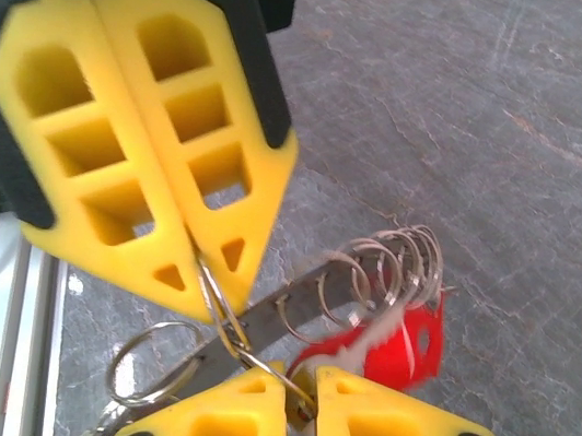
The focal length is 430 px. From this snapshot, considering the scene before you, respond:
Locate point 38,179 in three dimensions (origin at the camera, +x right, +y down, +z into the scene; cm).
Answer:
(-4.3, -0.7, 7.5)

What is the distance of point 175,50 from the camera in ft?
0.27

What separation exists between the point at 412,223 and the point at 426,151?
0.265ft

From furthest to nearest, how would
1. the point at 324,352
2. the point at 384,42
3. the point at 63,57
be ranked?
the point at 384,42 > the point at 324,352 > the point at 63,57

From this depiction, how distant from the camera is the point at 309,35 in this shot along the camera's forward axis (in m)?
0.49

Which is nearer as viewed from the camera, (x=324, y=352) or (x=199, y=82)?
(x=199, y=82)

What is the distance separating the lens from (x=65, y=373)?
264mm

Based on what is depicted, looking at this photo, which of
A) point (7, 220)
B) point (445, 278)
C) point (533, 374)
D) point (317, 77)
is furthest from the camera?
point (317, 77)

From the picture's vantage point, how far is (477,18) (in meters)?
0.49

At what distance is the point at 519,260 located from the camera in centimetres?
28.8

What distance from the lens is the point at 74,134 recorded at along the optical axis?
77 millimetres

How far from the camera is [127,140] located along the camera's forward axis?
7.7 centimetres

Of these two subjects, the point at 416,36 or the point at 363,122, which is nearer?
the point at 363,122

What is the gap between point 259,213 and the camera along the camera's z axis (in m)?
0.09

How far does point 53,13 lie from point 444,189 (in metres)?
0.31

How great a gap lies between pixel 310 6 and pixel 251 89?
1.700ft

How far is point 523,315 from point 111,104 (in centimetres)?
27.1

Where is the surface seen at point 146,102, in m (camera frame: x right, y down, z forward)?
(-0.026, -0.021, 0.078)

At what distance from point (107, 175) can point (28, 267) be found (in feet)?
0.96

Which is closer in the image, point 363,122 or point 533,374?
point 533,374

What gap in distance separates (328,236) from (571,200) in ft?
0.62

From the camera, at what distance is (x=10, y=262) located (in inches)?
12.69

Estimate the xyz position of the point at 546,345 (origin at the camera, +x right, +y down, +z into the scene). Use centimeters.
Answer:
(15.4, 7.7, 25.0)
